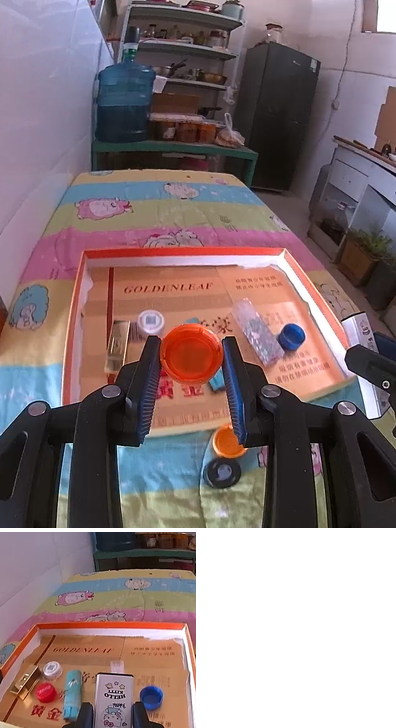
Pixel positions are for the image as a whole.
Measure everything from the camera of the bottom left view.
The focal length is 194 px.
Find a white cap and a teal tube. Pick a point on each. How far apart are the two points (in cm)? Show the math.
White cap: at (52, 670), depth: about 29.0 cm
Teal tube: at (71, 693), depth: about 25.4 cm
Offset across the image: about 4.7 cm
Depth offset = 29.0 - 25.4 = 3.6 cm
Straight-line distance = sqrt(offset across the image^2 + depth offset^2) = sqrt(4.7^2 + 3.6^2) = 5.9 cm
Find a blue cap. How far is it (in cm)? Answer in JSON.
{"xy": [151, 696], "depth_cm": 24.7}
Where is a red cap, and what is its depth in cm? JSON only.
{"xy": [45, 691], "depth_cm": 26.2}
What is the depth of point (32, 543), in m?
0.479
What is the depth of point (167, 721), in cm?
22.3
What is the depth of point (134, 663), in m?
0.304
